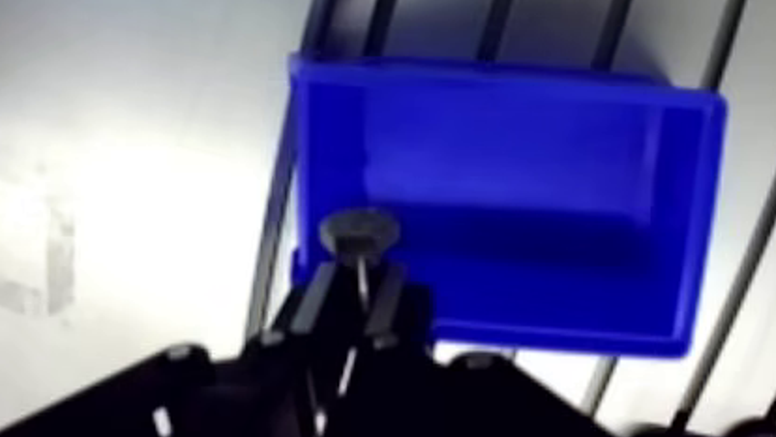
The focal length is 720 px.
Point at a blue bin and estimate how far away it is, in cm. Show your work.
Pixel: (537, 167)
Endpoints: (299, 191), (711, 221)
Span in pixels = sqrt((711 - 299)^2 + (221 - 191)^2) = 413 px
Physical span: about 16.9 cm
Distance = focal length * physical span / span in pixels = 720 * 16.9 / 413 = 29.5 cm
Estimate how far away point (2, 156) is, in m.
0.327
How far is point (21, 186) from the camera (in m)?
0.331
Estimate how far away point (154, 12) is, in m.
0.302
